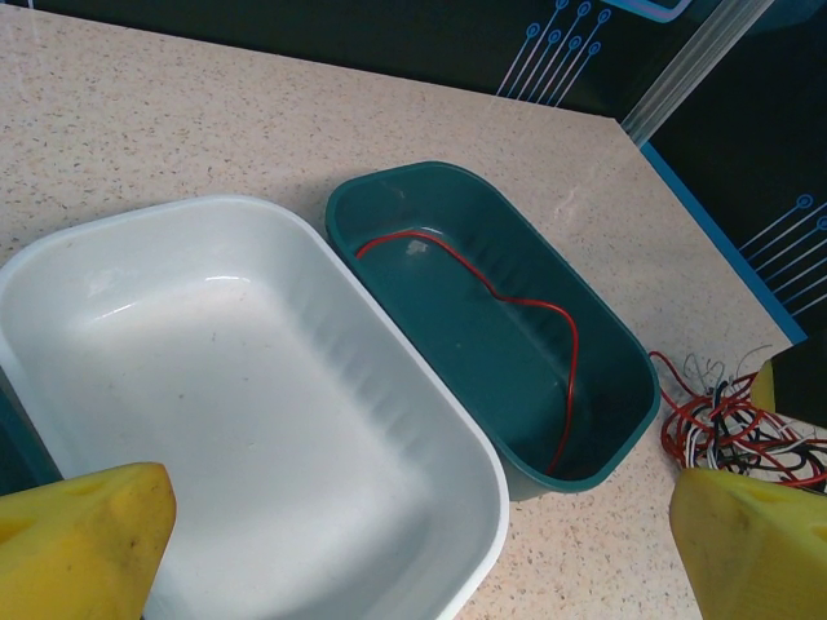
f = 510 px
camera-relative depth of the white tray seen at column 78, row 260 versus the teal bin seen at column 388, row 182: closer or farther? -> closer
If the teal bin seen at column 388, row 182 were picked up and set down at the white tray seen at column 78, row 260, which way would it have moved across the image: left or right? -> left
